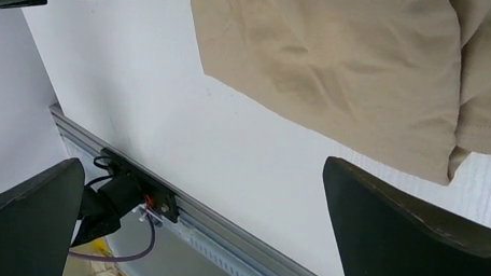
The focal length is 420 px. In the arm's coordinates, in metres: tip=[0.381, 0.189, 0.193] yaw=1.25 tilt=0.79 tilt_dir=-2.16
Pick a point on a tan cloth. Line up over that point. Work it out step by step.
Tan cloth: pixel (370, 4)
Going straight down, the gripper lands at: (370, 40)
Error right in the image ≈ 0.003 m
Error up in the image ≈ 0.027 m
Image right, in the arm's axes = (cos(yaw), sin(yaw)) = (cos(1.25), sin(1.25)) = (0.315, 0.949)
Image up, in the arm's axes = (-sin(yaw), cos(yaw)) = (-0.949, 0.315)
Move = error right * image right + error up * image up = 0.003 * (0.315, 0.949) + 0.027 * (-0.949, 0.315) = (-0.025, 0.011) m
Target = tip + move = (0.381, 0.189) + (-0.025, 0.011) = (0.356, 0.200) m
Distance to move = sqrt((-0.025)^2 + 0.011^2) = 0.027 m
Lined up before the move (within 0.02 m)? 0.027 >= 0.02, so no
